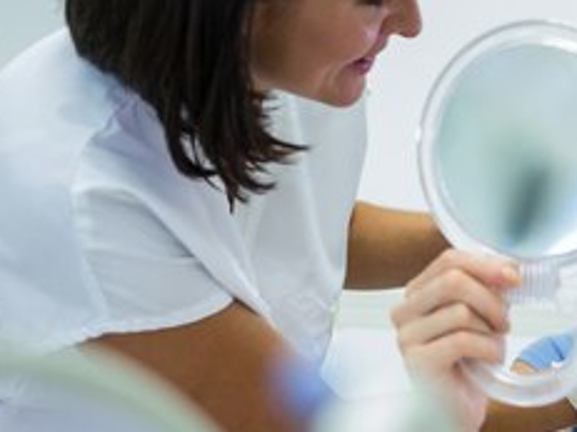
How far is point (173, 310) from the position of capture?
3.95ft

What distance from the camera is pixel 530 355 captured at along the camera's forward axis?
159 cm

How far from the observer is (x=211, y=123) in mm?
1256

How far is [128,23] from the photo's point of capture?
127cm

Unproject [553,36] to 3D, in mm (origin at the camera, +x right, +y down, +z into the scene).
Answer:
(193, -132, 1092)

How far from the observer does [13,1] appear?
332 cm

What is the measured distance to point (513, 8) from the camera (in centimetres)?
298

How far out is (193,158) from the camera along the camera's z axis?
1.28 meters

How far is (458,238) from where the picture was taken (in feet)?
3.73

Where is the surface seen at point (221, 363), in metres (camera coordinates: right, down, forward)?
(-0.05, 0.12, 1.20)

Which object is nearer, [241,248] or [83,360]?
[83,360]

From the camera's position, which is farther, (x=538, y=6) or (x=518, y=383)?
(x=538, y=6)

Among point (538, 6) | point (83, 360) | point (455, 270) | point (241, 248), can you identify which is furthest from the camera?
point (538, 6)

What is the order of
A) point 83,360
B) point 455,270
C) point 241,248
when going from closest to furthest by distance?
point 83,360 → point 455,270 → point 241,248

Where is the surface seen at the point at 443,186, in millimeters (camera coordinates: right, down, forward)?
(119, -23, 1155)

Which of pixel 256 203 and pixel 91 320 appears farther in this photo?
pixel 256 203

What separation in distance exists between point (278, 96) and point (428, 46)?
5.01 feet

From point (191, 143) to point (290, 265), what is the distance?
282 millimetres

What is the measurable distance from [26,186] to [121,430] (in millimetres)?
224

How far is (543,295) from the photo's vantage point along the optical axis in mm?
1123

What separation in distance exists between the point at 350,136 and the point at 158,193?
42cm

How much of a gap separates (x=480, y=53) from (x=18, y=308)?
43 centimetres

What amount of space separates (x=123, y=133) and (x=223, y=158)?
8cm
